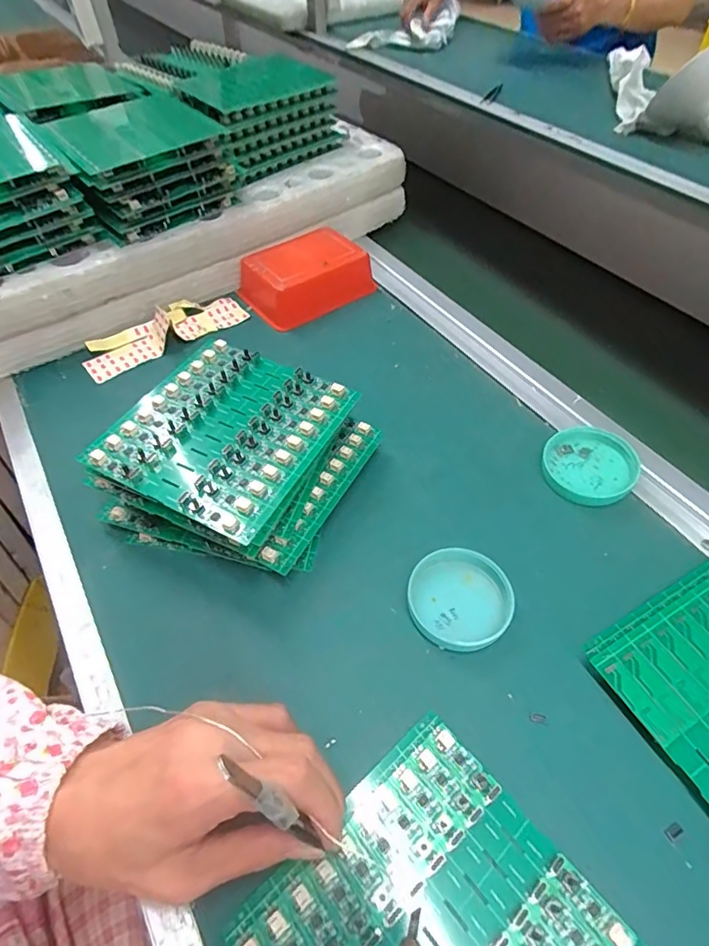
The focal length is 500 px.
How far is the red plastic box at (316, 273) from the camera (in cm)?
52.5
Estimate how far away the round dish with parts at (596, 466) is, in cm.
37.8
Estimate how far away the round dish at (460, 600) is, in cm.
31.8
